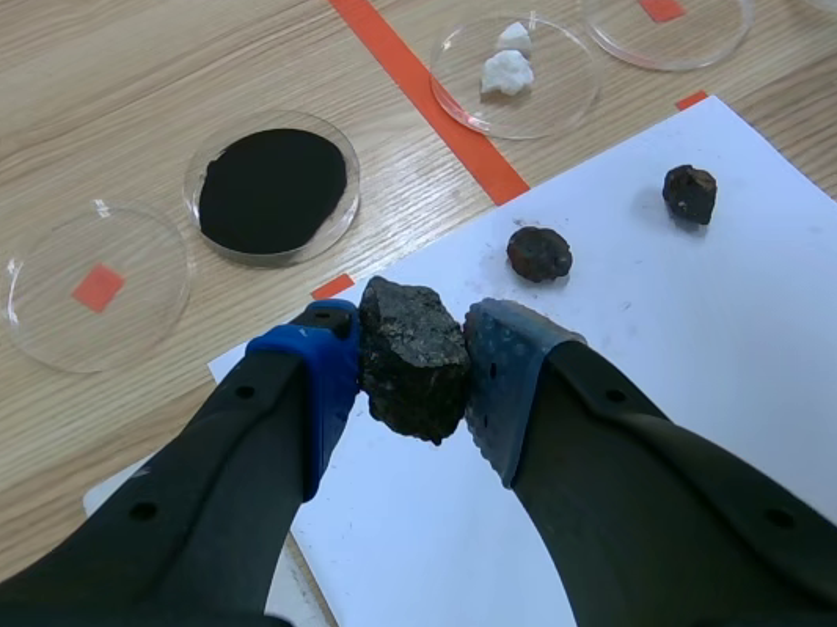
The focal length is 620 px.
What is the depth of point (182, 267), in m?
0.301
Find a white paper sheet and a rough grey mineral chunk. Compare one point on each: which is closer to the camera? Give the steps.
White paper sheet: at (727, 318), depth ≈ 27.4 cm
Rough grey mineral chunk: at (413, 355), depth ≈ 13.6 cm
Comparison: 13.6 < 27.4
Closer to the camera: rough grey mineral chunk
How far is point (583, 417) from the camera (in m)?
0.102
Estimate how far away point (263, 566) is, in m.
0.103
